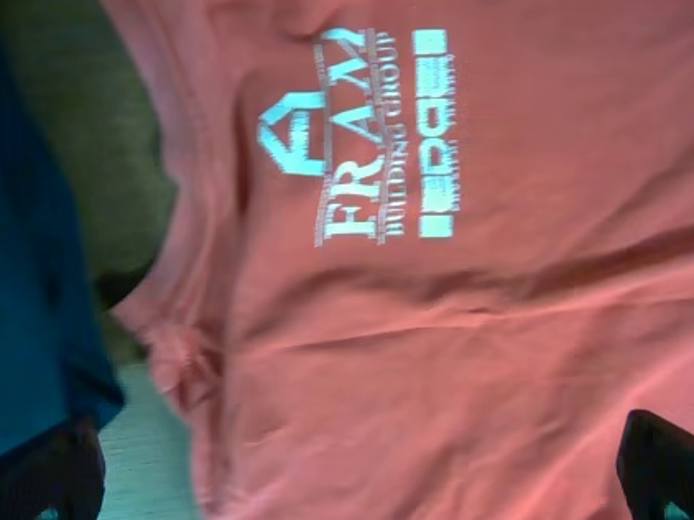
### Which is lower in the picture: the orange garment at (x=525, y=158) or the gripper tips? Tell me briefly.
In the picture, the gripper tips appear lower than the orange garment at (x=525, y=158).

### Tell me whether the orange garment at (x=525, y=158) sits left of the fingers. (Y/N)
N

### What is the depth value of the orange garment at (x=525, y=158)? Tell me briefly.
Looks like 10.3 inches.

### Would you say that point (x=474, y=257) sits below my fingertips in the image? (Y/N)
N.

